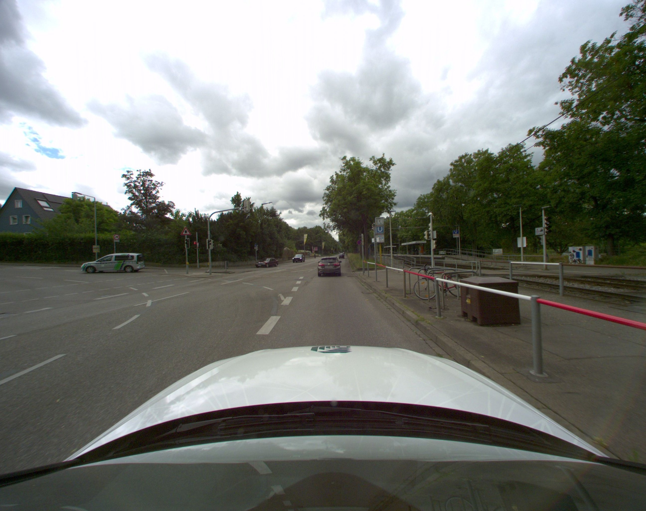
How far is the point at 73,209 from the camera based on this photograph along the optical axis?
38.2 m

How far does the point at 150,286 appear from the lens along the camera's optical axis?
1446 centimetres

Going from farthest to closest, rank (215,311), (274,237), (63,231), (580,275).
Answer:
(274,237), (63,231), (580,275), (215,311)

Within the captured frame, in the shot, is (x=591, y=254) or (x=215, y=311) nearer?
(x=215, y=311)

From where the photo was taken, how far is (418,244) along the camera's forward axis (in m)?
51.4

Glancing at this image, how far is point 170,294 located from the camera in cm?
1092

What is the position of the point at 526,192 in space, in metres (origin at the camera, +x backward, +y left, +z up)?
(-22.47, -18.46, 5.65)

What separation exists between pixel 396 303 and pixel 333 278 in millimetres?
10033

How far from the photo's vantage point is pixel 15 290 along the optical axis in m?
13.2

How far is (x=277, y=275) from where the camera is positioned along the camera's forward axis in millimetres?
20093

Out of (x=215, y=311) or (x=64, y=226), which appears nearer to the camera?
(x=215, y=311)

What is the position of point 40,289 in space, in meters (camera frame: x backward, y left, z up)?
(-13.29, 15.75, -1.93)

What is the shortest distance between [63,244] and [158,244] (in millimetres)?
12427

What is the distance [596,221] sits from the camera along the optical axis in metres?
18.0

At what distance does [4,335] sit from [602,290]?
16404 mm

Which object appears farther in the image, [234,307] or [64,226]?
[64,226]

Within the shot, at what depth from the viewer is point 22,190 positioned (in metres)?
38.2

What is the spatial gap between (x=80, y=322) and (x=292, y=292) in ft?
20.9

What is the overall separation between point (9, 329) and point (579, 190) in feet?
98.0

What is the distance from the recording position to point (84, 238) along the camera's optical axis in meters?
29.9

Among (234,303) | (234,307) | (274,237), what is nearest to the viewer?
(234,307)

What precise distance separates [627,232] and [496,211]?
9199 mm

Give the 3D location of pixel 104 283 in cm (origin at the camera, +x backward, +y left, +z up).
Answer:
(-1568, 1446, -190)
